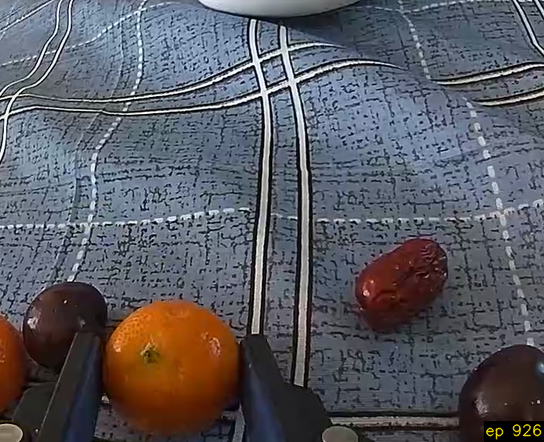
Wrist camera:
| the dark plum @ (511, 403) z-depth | 9.7 cm. |
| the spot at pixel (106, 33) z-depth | 26.5 cm. |
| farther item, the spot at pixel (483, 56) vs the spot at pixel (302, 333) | The spot at pixel (483, 56). |
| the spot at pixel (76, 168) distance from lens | 18.7 cm. |
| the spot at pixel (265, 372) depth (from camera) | 10.2 cm. |
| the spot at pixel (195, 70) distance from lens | 22.6 cm. |
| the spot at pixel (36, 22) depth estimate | 31.5 cm. |
